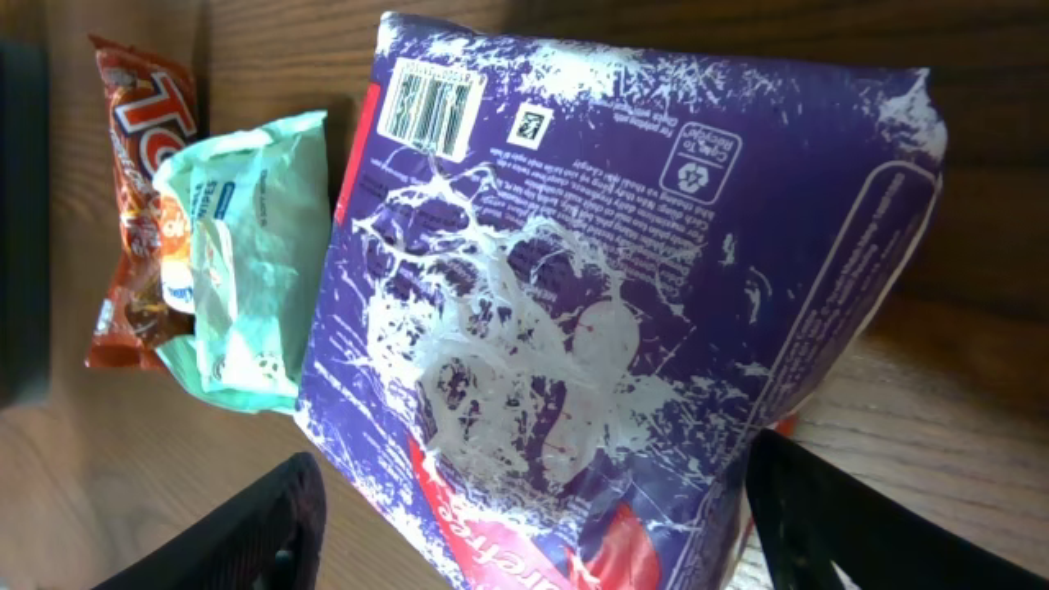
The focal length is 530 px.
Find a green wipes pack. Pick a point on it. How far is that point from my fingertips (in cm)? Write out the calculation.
Where the fingertips would meet: at (518, 488), depth ~ 9.5 cm
Green wipes pack: at (241, 186), depth ~ 20.0 cm
Forward = object depth - fingertip depth = 20.0 - 9.5 = 10.5 cm
Right of the fingertips ~ -10.4 cm
Down from the fingertips ~ -7.5 cm
Distance = sqrt(forward**2 + right**2 + down**2) = sqrt(10.5**2 + (-10.4)**2 + (-7.5)**2) = 16.6 cm
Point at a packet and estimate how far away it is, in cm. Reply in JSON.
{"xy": [631, 215], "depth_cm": 8.9}
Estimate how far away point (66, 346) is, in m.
0.452
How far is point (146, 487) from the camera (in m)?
0.362
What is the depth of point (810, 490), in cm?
7.1
